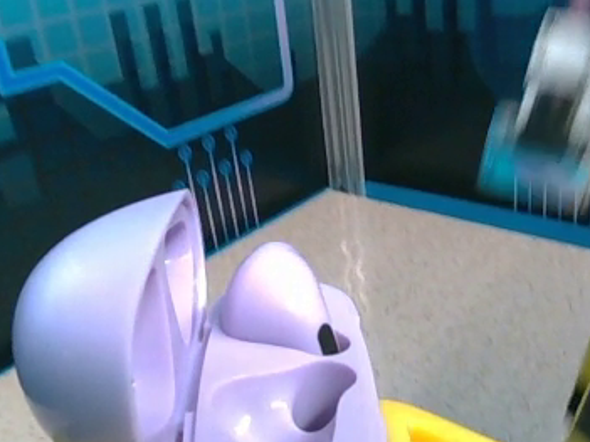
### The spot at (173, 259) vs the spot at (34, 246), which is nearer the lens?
the spot at (173, 259)

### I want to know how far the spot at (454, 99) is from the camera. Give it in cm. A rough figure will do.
81 centimeters

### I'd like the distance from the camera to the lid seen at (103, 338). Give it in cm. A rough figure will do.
6 centimeters

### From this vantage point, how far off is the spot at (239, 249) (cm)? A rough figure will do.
79 centimeters

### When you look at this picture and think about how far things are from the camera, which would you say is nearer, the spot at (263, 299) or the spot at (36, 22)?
the spot at (263, 299)

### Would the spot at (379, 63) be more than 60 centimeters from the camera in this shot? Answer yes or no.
yes

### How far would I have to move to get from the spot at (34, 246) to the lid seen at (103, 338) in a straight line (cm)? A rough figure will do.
64 centimeters

